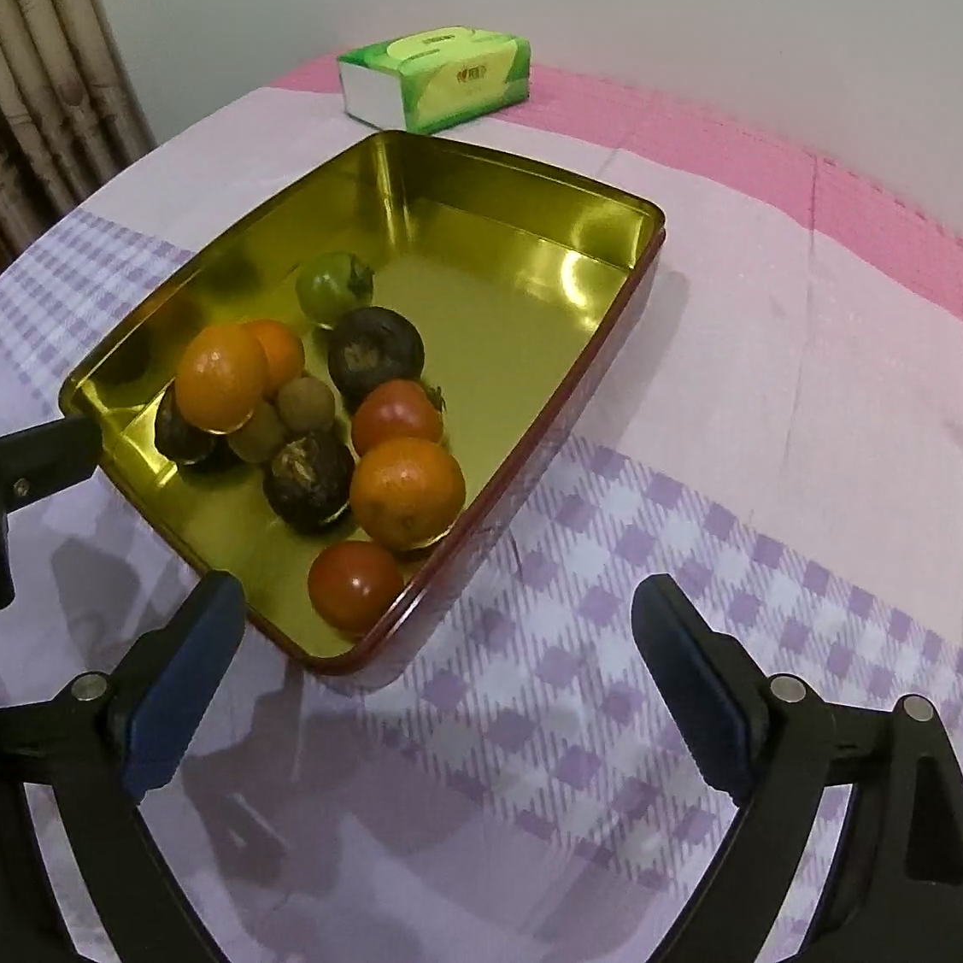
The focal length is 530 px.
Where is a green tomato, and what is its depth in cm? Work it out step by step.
Location: (331, 283)
Opposite edges: (300, 306), (366, 265)
Span in the image = √((366 - 300)² + (306 - 265)²) = 78 px
Physical span ≈ 3.6 cm
Depth = focal length × physical span / span in the image = 530 × 3.6 / 78 = 24.5 cm
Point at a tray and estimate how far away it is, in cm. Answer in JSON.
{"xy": [521, 267], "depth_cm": 26.2}
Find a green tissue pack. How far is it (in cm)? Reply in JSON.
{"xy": [426, 82], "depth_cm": 32.2}
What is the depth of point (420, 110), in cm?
33.8
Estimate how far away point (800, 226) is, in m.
0.28
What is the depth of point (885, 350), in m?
0.22
